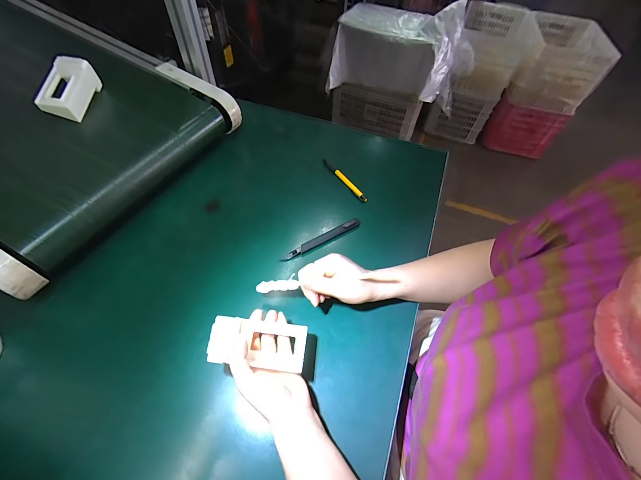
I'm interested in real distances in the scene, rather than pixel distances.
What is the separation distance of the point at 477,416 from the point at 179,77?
72.4 centimetres

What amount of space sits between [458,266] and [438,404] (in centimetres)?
20.7

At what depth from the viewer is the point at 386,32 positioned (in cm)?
149.6

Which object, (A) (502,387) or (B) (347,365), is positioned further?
(B) (347,365)

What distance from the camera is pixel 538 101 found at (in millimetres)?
1572

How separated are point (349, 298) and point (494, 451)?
0.203 m

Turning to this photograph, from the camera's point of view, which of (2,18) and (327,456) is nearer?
(327,456)

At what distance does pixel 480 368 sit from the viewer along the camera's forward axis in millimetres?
253

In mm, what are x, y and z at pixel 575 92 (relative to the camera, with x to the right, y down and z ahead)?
(1307, -755, 1495)

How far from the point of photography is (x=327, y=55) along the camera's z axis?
1.706 meters

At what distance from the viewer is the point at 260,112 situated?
68.9 centimetres

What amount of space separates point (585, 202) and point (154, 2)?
87.6 cm

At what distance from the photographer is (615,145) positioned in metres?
1.929

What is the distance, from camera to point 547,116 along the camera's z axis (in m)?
1.607

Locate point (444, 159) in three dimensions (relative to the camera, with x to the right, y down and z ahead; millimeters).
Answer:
(283, -185, 664)

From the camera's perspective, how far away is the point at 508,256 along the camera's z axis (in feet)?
1.126

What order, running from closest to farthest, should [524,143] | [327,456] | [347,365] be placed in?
[327,456] → [347,365] → [524,143]

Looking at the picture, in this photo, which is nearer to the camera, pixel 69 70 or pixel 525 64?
pixel 69 70

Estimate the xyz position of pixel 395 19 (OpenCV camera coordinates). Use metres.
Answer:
(0.405, -1.195, 1.579)

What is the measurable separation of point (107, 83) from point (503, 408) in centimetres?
77.1

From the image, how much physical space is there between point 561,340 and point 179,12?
74.6cm

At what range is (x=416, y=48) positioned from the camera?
1395mm

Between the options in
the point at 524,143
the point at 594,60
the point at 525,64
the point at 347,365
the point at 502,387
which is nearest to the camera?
the point at 502,387
